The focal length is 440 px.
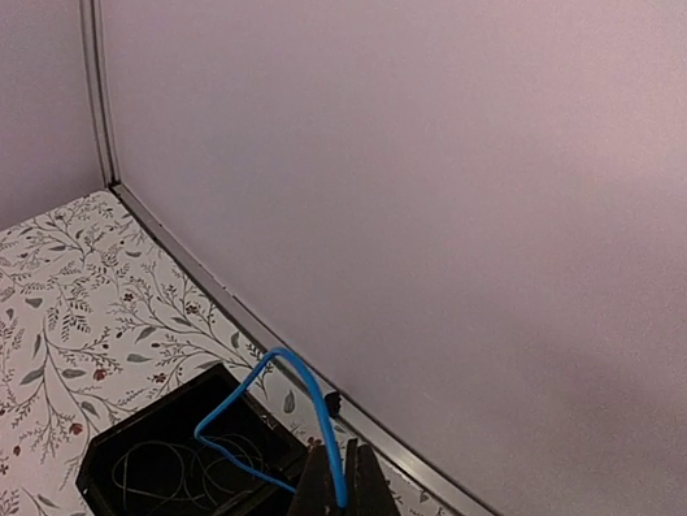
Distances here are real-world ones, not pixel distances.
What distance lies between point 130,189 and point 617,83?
78.5cm

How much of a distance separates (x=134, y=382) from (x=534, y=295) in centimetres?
41.4

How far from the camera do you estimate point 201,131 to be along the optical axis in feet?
1.56

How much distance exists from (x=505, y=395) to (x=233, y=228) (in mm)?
351

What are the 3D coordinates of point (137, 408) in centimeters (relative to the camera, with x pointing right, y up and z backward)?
(-21.9, -16.3, -42.0)

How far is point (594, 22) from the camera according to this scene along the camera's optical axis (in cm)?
17.2

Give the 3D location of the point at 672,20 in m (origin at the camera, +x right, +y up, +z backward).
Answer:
(0.153, 0.107, -0.144)

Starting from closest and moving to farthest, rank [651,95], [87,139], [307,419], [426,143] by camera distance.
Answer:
[651,95] → [426,143] → [307,419] → [87,139]

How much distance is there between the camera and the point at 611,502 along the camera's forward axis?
27.4 cm

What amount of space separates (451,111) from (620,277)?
0.461ft

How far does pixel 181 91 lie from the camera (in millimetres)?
476

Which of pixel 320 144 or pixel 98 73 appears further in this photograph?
pixel 98 73

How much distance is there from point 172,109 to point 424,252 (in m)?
0.38

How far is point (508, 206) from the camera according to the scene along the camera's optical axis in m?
0.25

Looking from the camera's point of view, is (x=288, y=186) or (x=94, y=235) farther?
(x=94, y=235)

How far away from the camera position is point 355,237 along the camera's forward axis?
14.37 inches

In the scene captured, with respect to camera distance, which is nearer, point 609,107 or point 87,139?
point 609,107

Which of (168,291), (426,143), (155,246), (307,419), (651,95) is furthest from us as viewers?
(155,246)

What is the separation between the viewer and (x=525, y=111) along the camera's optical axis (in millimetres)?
220

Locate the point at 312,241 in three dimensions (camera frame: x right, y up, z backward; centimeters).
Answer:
(-2.9, 1.6, -40.9)

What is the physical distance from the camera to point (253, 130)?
0.40 meters

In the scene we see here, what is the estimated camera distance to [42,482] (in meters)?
0.33

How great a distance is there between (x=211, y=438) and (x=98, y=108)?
0.61 metres
